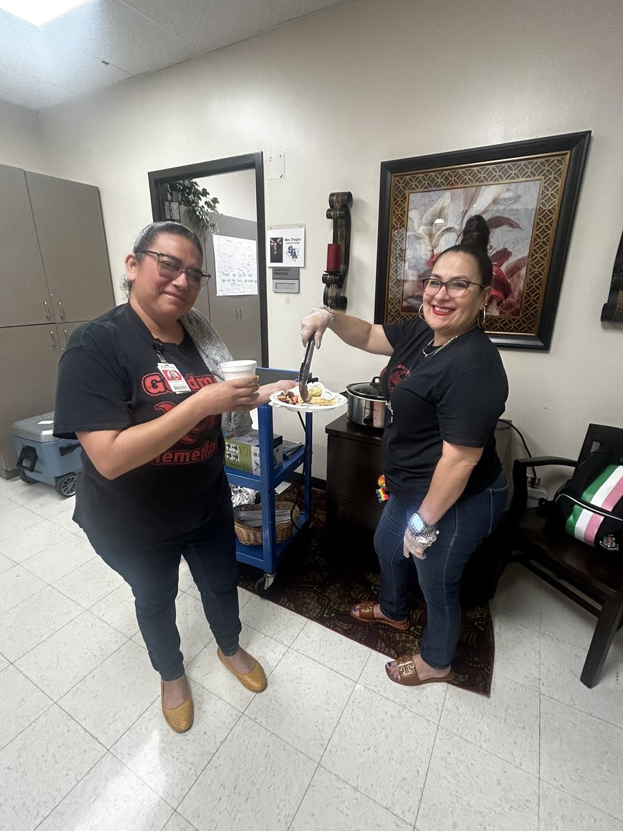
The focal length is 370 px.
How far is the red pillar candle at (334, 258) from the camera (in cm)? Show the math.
Edges: (334, 243), (333, 273)
Real size ≈ 16.5 cm
Size in pixels = √((334 - 333)² + (273 - 243)²) = 30 px
Distance = focal length · real size / size in pixels = 370 · 16.5 / 30 = 203.5 cm
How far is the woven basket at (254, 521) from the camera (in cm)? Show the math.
Edges: (234, 521), (299, 515)
Real size ≈ 32.6 cm
Size in pixels = √((299 - 234)² + (521 - 515)²) = 65 px
Distance = focal length · real size / size in pixels = 370 · 32.6 / 65 = 185.6 cm
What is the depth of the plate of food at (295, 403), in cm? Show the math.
Edges: (268, 403), (340, 394)
Real size ≈ 29.6 cm
Size in pixels = √((340 - 268)² + (403 - 394)²) = 73 px
Distance = focal length · real size / size in pixels = 370 · 29.6 / 73 = 150.0 cm
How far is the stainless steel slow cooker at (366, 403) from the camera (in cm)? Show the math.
Edges: (374, 377), (374, 429)
Real size ≈ 24.3 cm
Size in pixels = 429 - 377 = 52 px
Distance = focal length · real size / size in pixels = 370 · 24.3 / 52 = 172.9 cm
